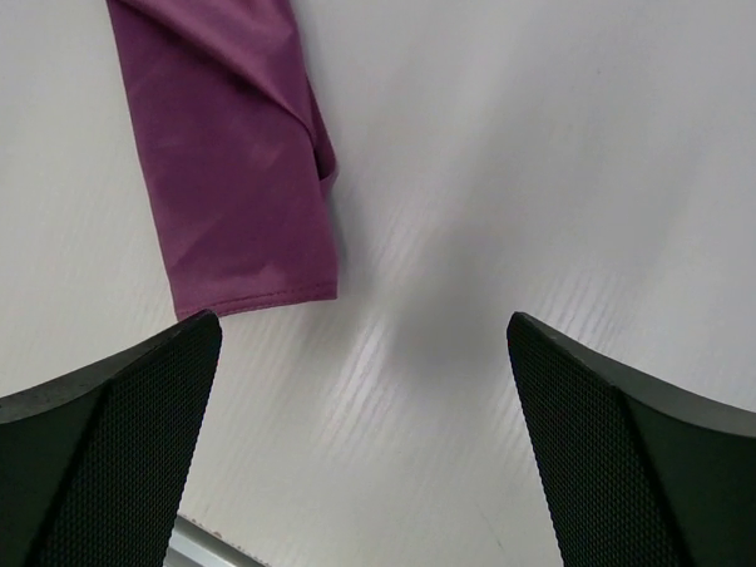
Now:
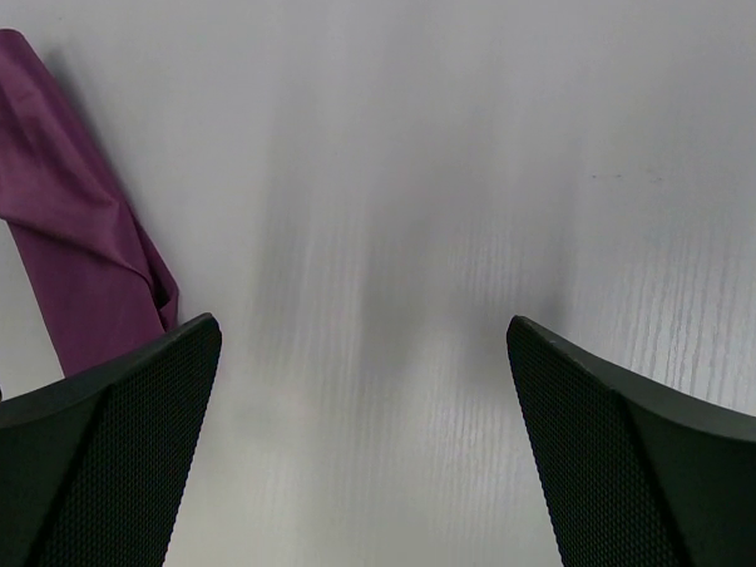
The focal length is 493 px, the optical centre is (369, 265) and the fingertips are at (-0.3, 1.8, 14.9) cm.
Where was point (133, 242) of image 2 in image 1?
[300, 84]
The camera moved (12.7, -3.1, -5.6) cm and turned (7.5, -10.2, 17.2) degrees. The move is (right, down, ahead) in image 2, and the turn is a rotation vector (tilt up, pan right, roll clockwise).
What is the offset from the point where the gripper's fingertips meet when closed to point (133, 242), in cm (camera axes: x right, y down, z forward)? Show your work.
Match in image 1: (300, 84)
Lens distortion: small
Corrected for the turn = (300, 84) rotated by (-7.5, 10.2, -17.2) degrees = (350, 170)
Shift in x = 350 - 133 = 217 px
Pixels from centre = 350 - 369 = -19 px
Depth = (focal length · move right - pixels from centre · move ahead) / shift = (493 · 12.7 - (-19) · (-5.6)) / 217 = (6261.1 - 106.4) / 217 = 6154.7 / 217 = 28.4 cm
Right of the camera ≈ -13.7 cm
Down from the camera ≈ -1.3 cm
Offset = (right, down, depth) - fingertips = (-13.7, -1.3, 28.4) - (-0.3, 1.8, 14.9) = (-13.4, -3.1, 13.5) cm
Between the fingers? no
